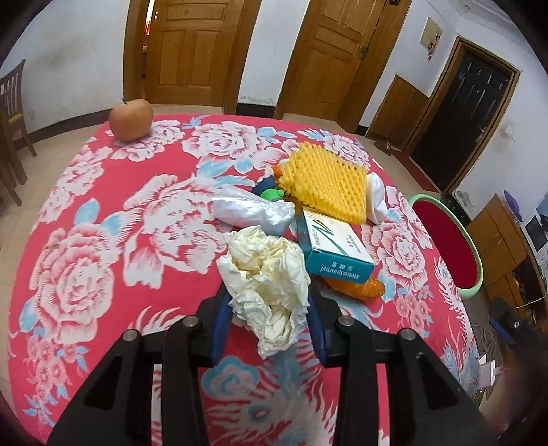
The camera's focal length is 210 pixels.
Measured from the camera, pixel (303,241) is 15.5 centimetres away.
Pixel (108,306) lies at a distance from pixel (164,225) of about 9.1 centimetres.
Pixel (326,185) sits 19.6 centimetres from the camera.
